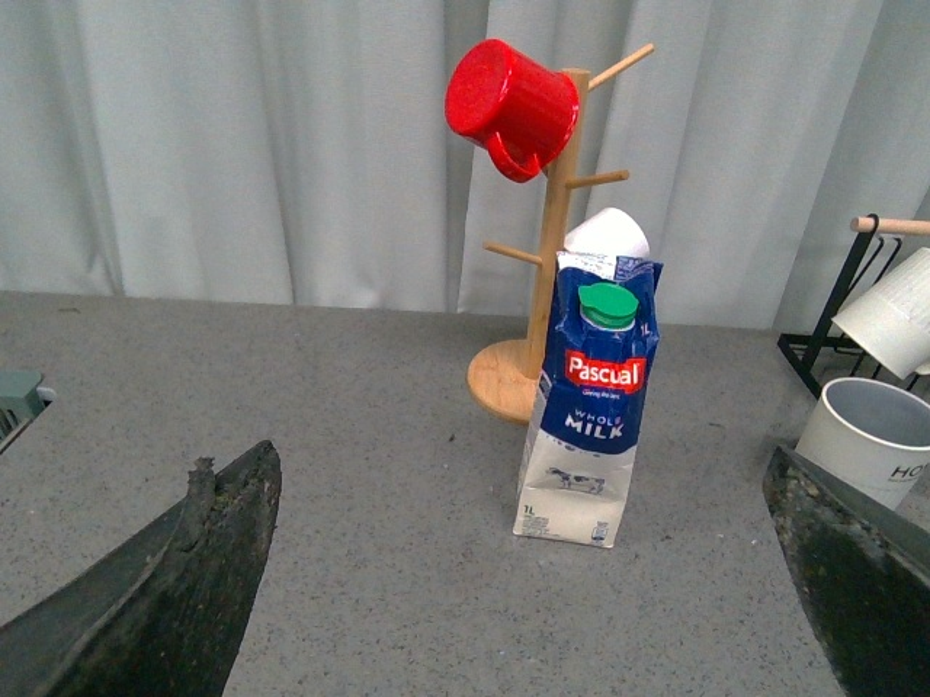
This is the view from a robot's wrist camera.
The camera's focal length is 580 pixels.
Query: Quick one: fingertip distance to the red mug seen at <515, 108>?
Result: 33.2 centimeters
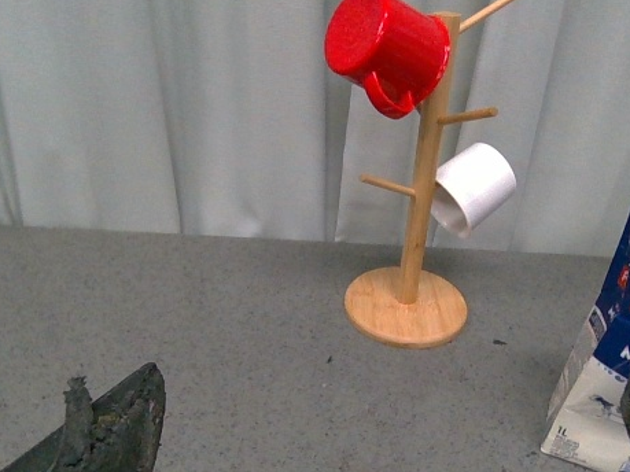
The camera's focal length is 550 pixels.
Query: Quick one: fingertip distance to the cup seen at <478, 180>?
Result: 43.5 centimeters
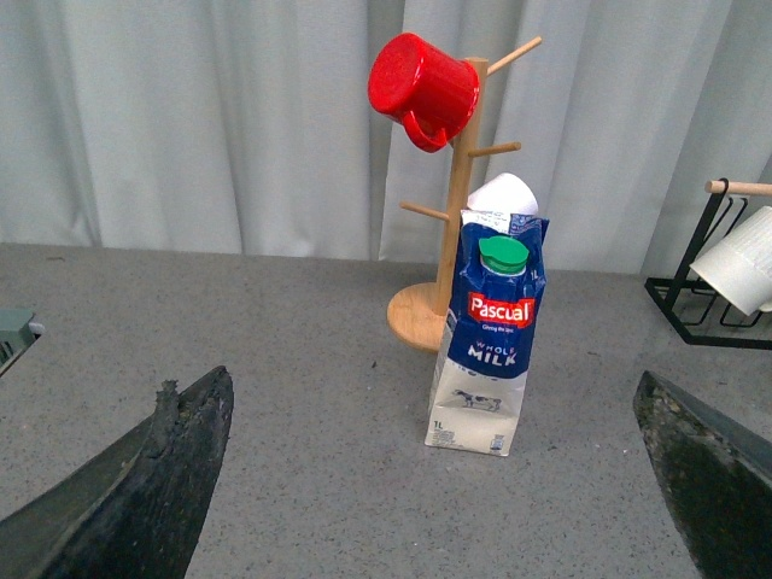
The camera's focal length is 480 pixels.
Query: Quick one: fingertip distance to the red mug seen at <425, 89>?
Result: 32.9 centimeters
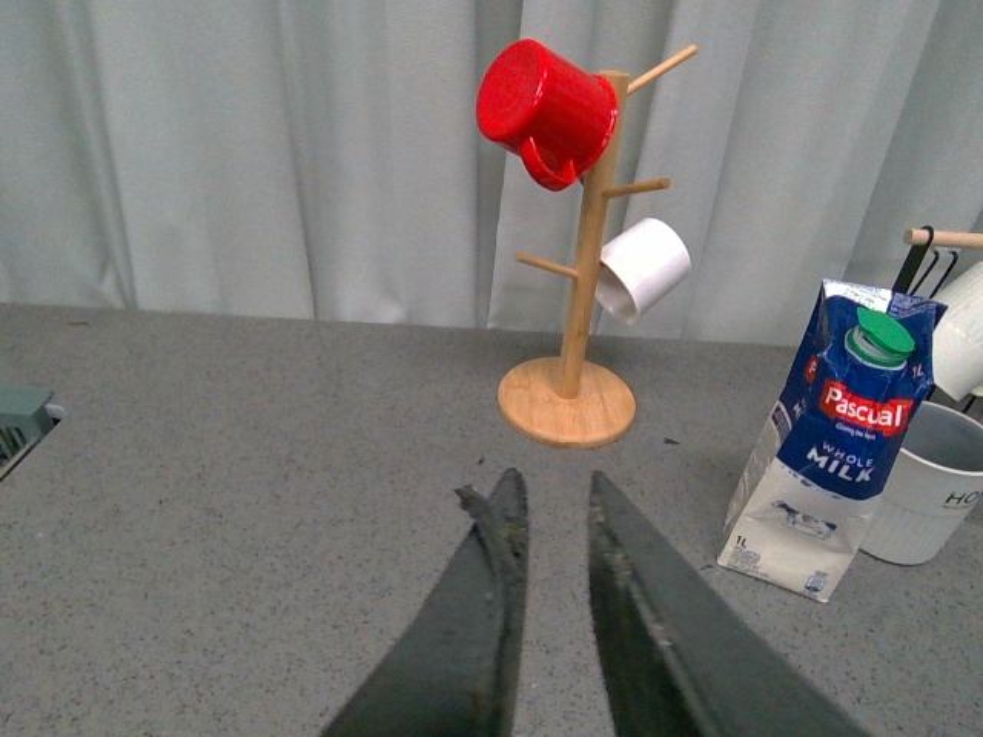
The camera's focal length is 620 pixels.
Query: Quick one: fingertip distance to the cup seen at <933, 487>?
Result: 41.8 centimeters
